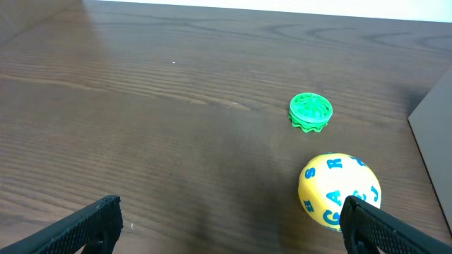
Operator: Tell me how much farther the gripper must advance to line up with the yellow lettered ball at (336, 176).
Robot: 2.8 inches
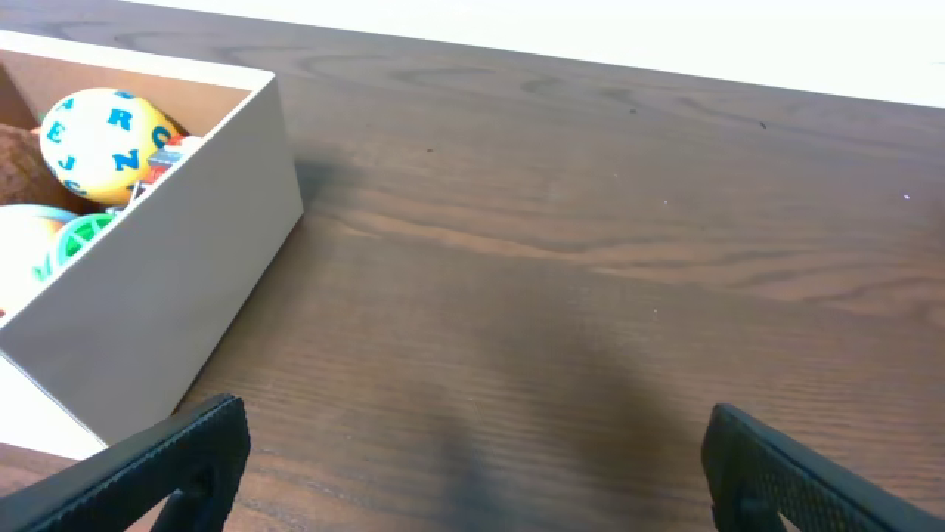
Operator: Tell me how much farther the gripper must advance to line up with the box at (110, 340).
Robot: 3.3 inches
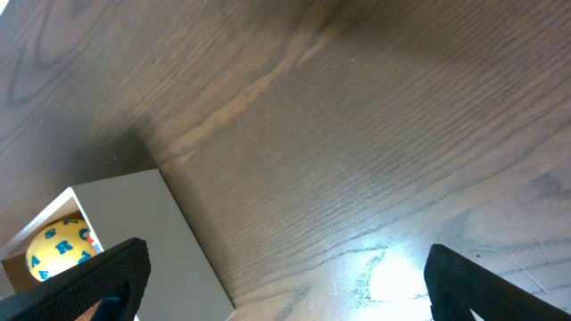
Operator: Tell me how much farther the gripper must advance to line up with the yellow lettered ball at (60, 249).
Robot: 5.9 inches
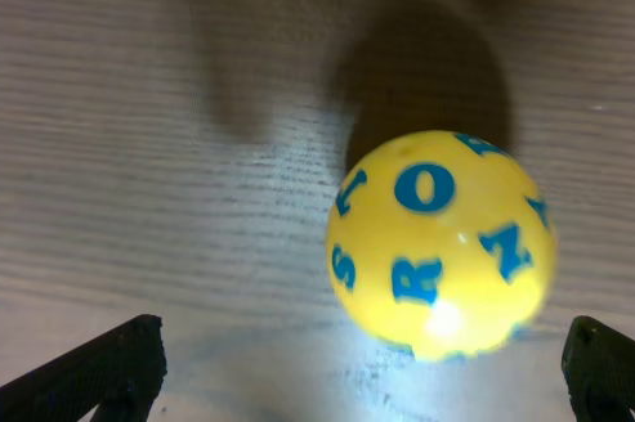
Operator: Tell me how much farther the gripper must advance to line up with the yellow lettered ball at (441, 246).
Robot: 0.3 inches
